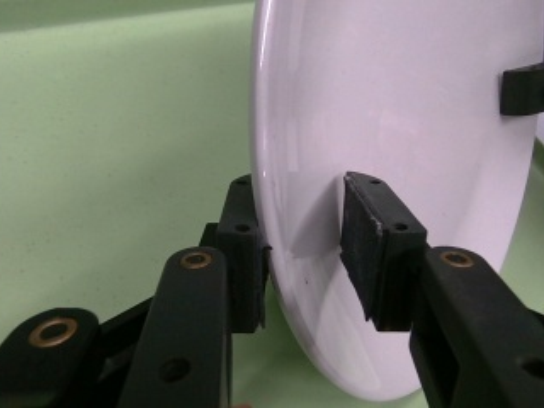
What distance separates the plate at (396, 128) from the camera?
around 0.140 m
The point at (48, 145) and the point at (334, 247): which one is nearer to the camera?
the point at (334, 247)
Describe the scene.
A black robotic gripper has its two jaws on either side of the rim of a glossy, pale plate. The plate is tilted up on its edge, and a light green surface fills the background. Another small black piece is partly visible at the right edge.
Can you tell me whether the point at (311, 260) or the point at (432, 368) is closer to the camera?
the point at (432, 368)
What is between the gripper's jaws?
The rim of a smooth plate is between the gripper's jaws.
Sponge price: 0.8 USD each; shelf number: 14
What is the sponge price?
The sponge price is 0.8 USD each.
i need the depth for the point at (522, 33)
around 0.178 m
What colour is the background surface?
The background surface is light green.
